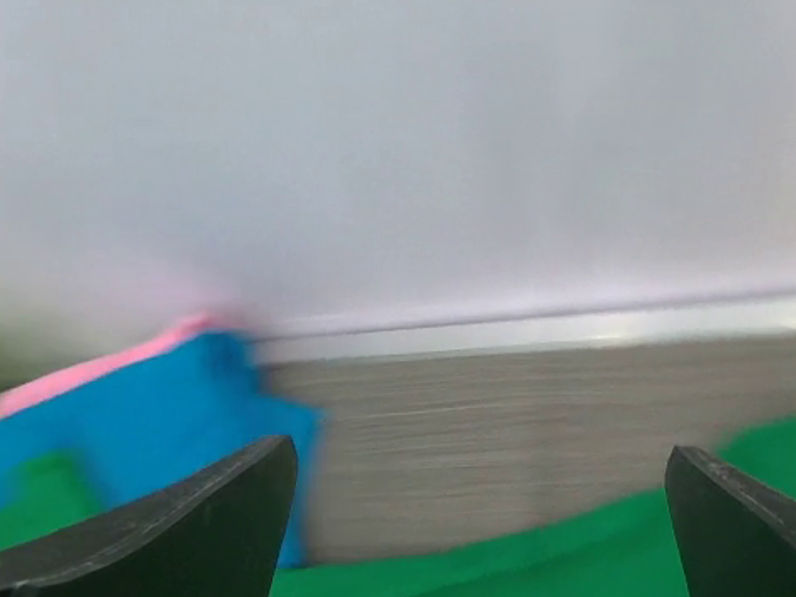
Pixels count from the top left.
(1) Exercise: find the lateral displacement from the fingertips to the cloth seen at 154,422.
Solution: Left 21.2 cm.
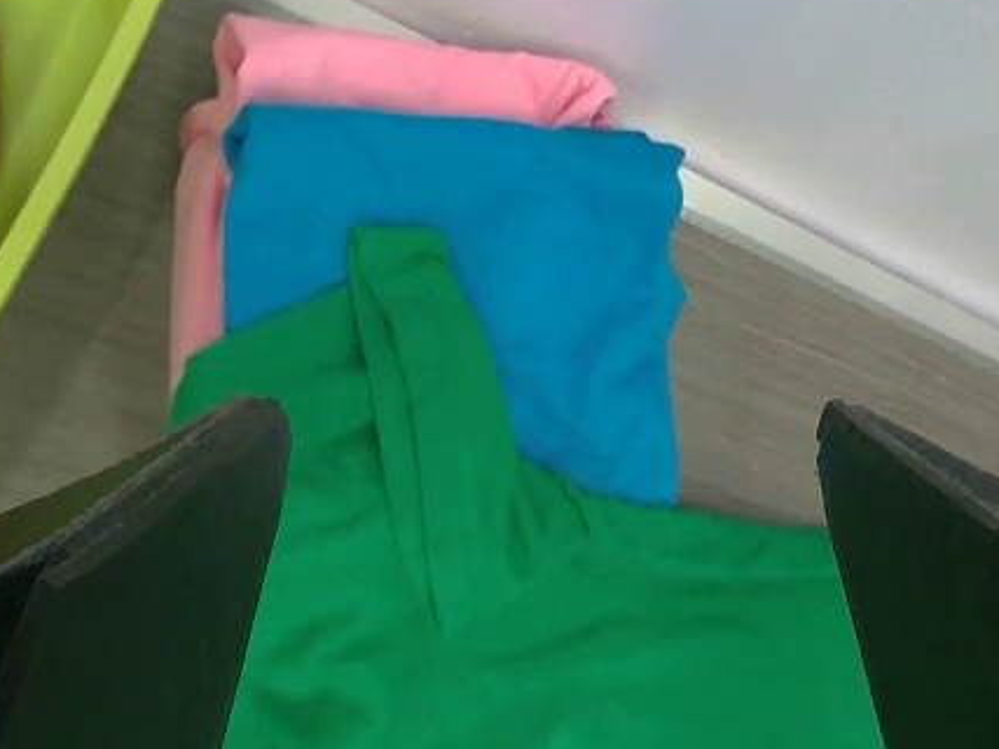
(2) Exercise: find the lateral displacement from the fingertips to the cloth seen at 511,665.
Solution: Left 2.4 cm.
